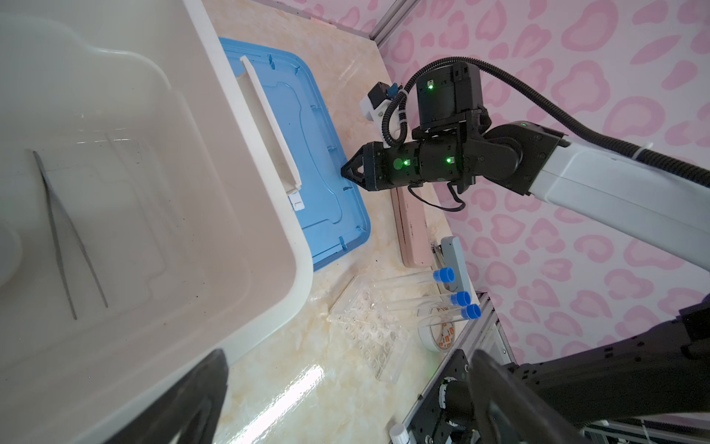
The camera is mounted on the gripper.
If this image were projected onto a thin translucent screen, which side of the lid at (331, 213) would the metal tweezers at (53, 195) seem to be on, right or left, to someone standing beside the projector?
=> left
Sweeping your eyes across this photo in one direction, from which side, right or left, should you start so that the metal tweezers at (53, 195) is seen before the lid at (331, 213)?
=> left
